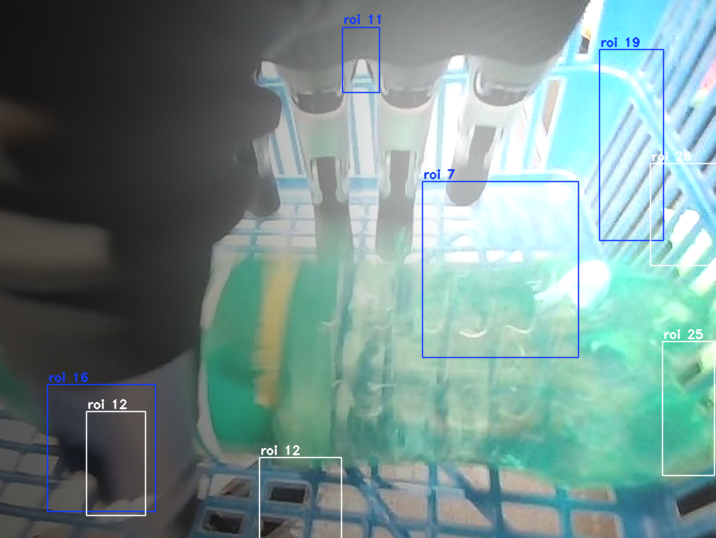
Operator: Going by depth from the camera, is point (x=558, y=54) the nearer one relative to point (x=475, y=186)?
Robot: Yes.
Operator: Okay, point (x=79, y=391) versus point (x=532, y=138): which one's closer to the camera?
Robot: point (x=79, y=391)
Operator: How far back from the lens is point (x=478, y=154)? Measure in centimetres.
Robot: 14.9
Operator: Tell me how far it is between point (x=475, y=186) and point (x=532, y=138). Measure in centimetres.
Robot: 15.7
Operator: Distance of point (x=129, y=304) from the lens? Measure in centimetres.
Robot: 6.5
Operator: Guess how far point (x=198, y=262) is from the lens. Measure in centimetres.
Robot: 6.8
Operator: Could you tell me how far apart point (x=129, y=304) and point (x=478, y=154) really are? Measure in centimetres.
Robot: 11.7
